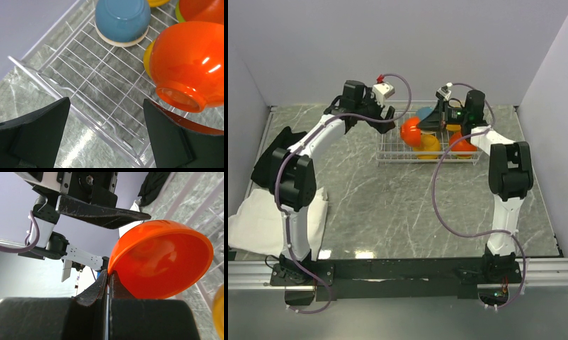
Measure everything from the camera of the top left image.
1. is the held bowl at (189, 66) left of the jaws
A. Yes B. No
B.
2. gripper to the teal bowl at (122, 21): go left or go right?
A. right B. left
A.
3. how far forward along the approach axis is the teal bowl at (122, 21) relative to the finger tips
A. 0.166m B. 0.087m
A.
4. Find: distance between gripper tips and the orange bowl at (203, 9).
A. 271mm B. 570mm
A.
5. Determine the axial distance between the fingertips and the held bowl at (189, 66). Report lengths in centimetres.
0.9cm
